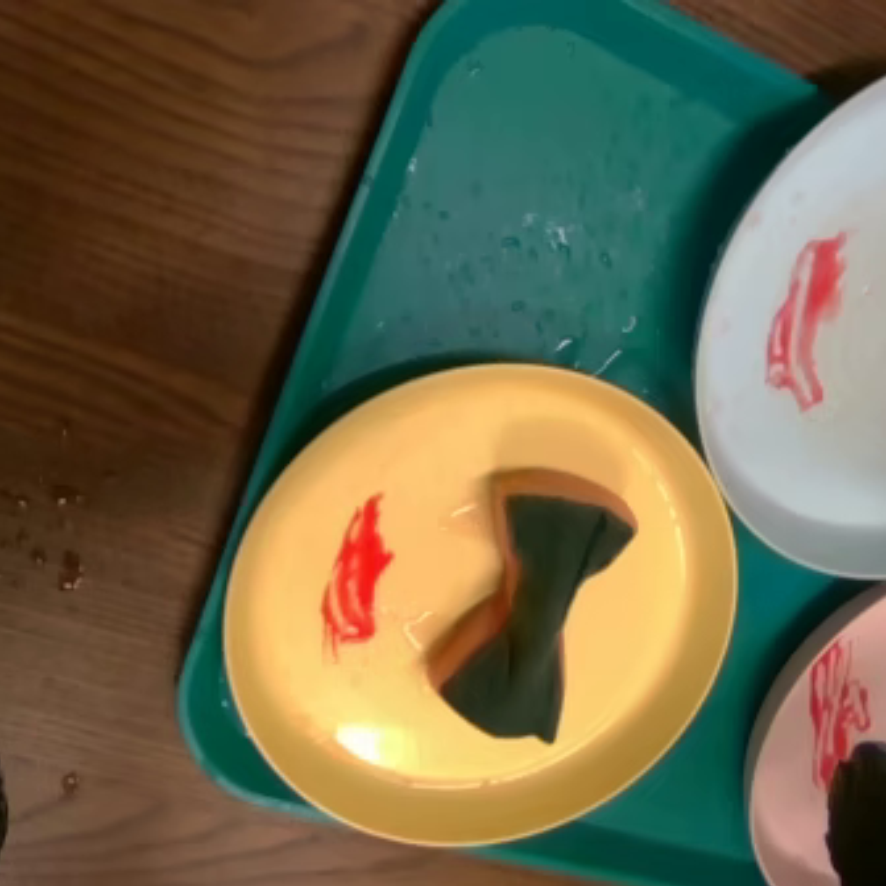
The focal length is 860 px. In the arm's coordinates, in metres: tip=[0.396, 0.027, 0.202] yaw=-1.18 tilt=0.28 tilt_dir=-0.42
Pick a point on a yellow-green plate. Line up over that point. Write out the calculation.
Yellow-green plate: at (359, 737)
Going straight down, the gripper lands at: (295, 422)
Error right in the image ≈ 0.021 m
Error up in the image ≈ -0.124 m
Image right, in the arm's axes = (cos(yaw), sin(yaw)) = (cos(-1.18), sin(-1.18)) = (0.381, -0.925)
Image up, in the arm's axes = (-sin(yaw), cos(yaw)) = (0.925, 0.381)
Move = error right × image right + error up × image up = 0.021 × (0.381, -0.925) + (-0.124) × (0.925, 0.381) = (-0.107, -0.067) m
New position = tip + move = (0.396, 0.027) + (-0.107, -0.067) = (0.289, -0.040) m
Length of the move = √((-0.107)² + (-0.067)²) = 0.126 m
Lined up already (within 0.02 m)? 0.126 ≥ 0.02, so no
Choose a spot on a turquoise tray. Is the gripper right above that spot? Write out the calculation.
Turquoise tray: at (589, 130)
Going straight down, the gripper lands at: (295, 422)
Error right in the image ≈ 0.099 m
Error up in the image ≈ 0.094 m
Image right, in the arm's axes = (cos(yaw), sin(yaw)) = (cos(-1.18), sin(-1.18)) = (0.381, -0.925)
Image up, in the arm's axes = (-sin(yaw), cos(yaw)) = (0.925, 0.381)
Move = error right × image right + error up × image up = 0.099 × (0.381, -0.925) + 0.094 × (0.925, 0.381) = (0.125, -0.056) m
New position = tip + move = (0.396, 0.027) + (0.125, -0.056) = (0.521, -0.029) m
Length of the move = √(0.125² + (-0.056)²) = 0.137 m
Lined up (within 0.02 m)? 0.137 ≥ 0.02, so no
